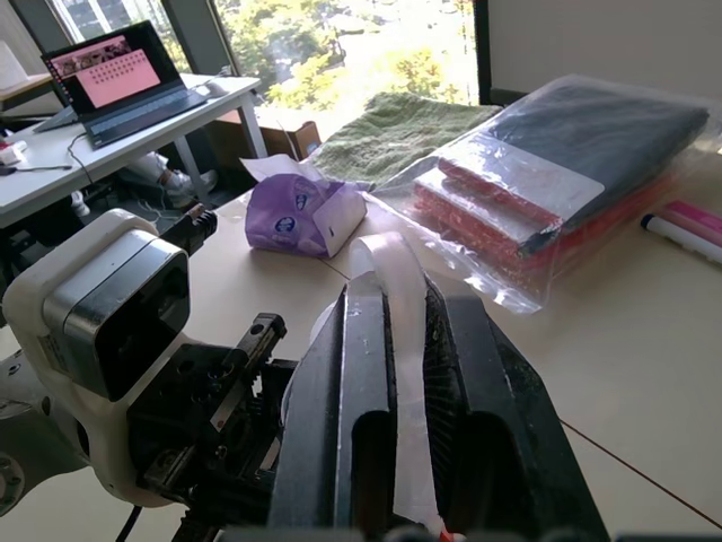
> From the camera, how far is the point at (169,344)?
Approximately 153 millimeters.
> Could you check which is nearer to the camera, the point at (166,479) or the point at (96,70)?
The point at (166,479).
> The point at (67,369) is how far from the camera?
131 millimeters, roughly.
> Estimate depth: the point at (509,293).
Somewhere near 376 millimeters.
> what is distance between the point at (509,293) and the point at (169,344)
That's roughly 294 millimeters.
> how far is the point at (67,369) from the point at (166,479) in real life
They're about 47 millimeters apart.
> Between the point at (96,70) and the point at (72,174), what's the distance?
Estimated: 383 millimeters.
> Compare the depth of the point at (72,174) and the point at (348,159). Which is farther?
The point at (72,174) sits farther back.
